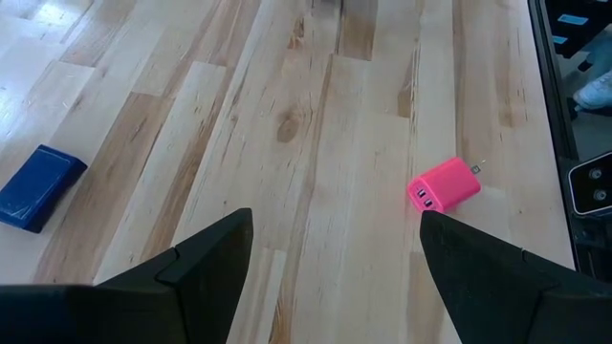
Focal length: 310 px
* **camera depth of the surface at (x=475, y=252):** 7.6 cm
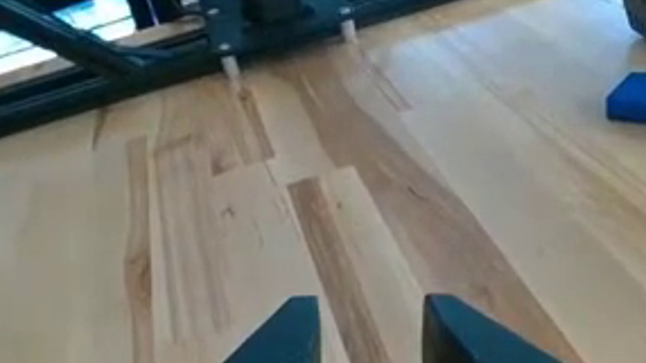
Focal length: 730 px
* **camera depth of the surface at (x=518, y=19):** 60.0 cm
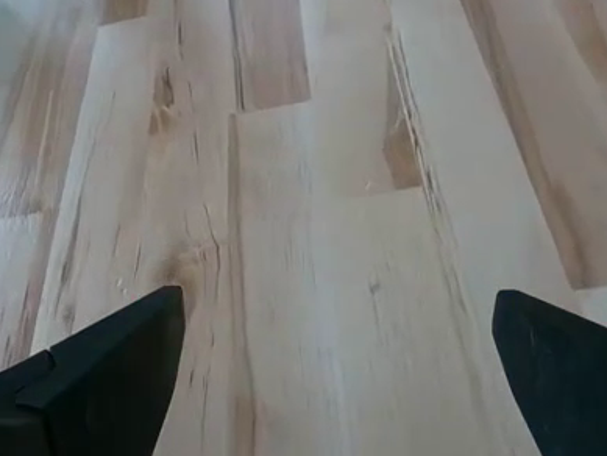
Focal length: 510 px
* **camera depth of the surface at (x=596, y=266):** 19.1 cm
